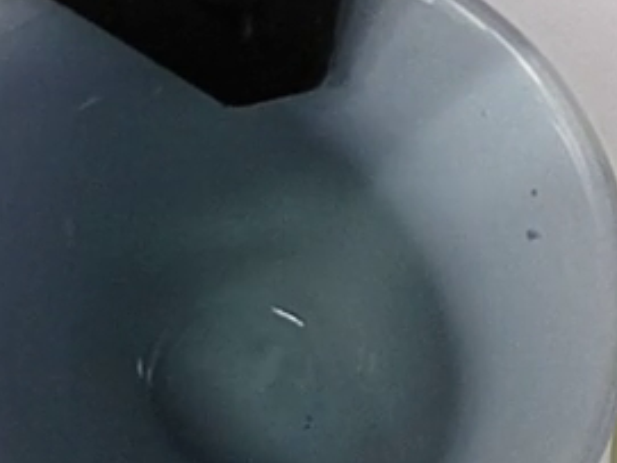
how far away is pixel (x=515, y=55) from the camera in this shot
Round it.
approximately 3 in
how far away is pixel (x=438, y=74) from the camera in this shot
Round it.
approximately 4 in
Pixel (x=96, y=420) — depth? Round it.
approximately 5 in
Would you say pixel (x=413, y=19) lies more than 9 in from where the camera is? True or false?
false
